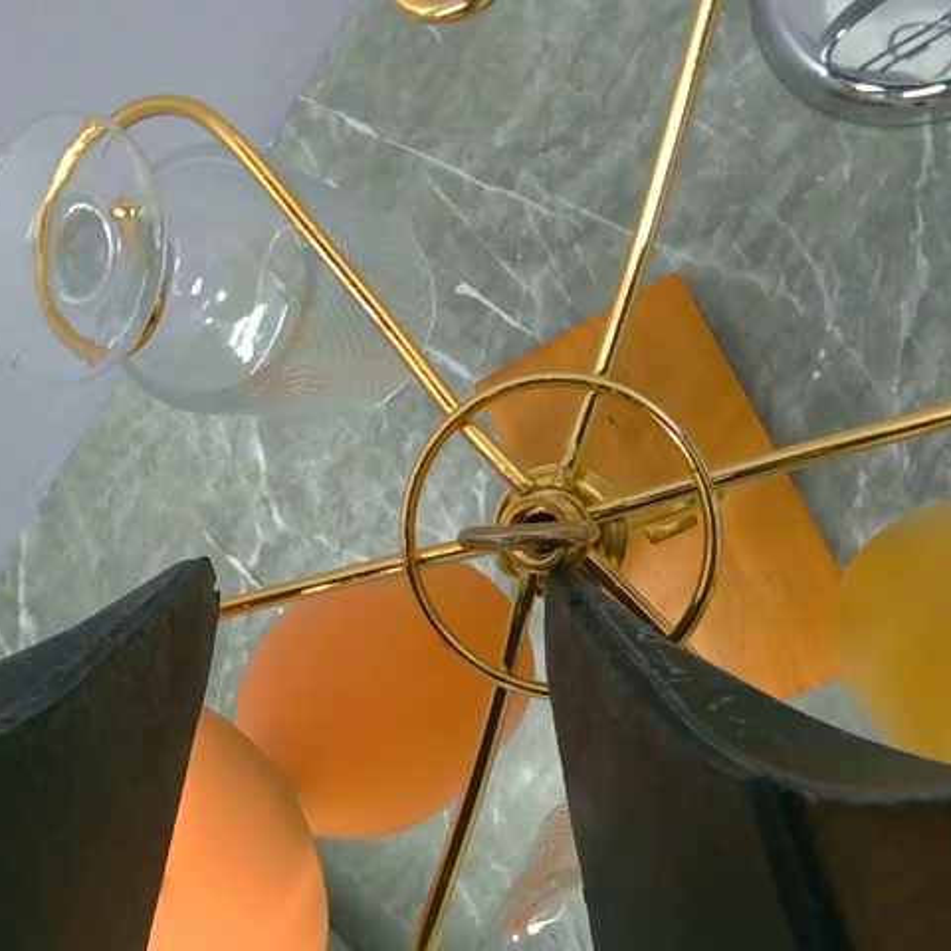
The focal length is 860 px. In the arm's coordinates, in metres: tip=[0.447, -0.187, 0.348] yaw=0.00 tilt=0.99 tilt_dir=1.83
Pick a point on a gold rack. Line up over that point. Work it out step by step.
Gold rack: at (561, 514)
Where the gripper would land: (624, 545)
Offset right in the picture ~ 0.031 m (as if seen from straight overhead; perspective puts the point's pixel left of the landing spot)
Offset up in the picture ~ 0.012 m
Picture right, in the arm's axes = (cos(yaw), sin(yaw)) = (cos(0.00), sin(0.00)) = (1.000, 0.000)
Picture up, in the arm's axes = (-sin(yaw), cos(yaw)) = (0.000, 1.000)
Move = offset right * picture right + offset up * picture up = 0.031 * (1.000, 0.000) + 0.012 * (0.000, 1.000) = (0.031, 0.012) m
Target = tip + move = (0.447, -0.187) + (0.031, 0.012) = (0.478, -0.175) m
Distance to move = sqrt(0.031**2 + 0.012**2) = 0.033 m
Lined up before the move (within 0.02 m)? 0.033 >= 0.02, so no
